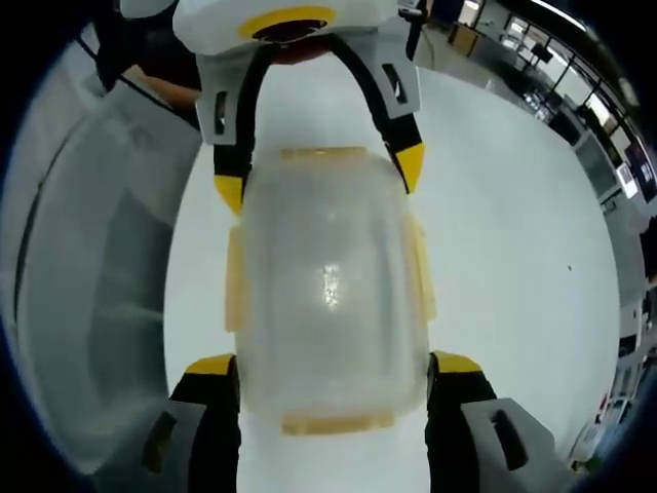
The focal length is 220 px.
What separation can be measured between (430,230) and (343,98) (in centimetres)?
24.0

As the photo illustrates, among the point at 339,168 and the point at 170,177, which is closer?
the point at 339,168

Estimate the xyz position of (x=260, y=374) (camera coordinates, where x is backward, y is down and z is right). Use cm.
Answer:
(-10.4, 6.9, -4.0)

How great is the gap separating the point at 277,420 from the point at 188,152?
0.321 m

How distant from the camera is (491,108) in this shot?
0.322 metres

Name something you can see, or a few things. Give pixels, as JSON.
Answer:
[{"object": "chair", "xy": [92, 267]}]

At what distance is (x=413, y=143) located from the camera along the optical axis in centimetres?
11.8

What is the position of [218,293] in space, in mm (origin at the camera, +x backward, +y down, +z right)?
(-181, 38, -106)

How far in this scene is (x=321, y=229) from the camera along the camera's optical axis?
131 mm

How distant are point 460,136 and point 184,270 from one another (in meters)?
0.416

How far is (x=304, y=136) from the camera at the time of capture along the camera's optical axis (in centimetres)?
24.2

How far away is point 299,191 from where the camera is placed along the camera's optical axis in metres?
0.139

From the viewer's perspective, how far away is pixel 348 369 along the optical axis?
104 millimetres

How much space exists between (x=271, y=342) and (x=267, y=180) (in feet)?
0.352

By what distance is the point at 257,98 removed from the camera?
108 millimetres

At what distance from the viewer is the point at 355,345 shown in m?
0.109

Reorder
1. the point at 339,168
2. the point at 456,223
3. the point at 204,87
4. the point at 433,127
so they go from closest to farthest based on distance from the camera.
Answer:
the point at 204,87 < the point at 339,168 < the point at 456,223 < the point at 433,127

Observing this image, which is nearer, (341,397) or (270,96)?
(341,397)
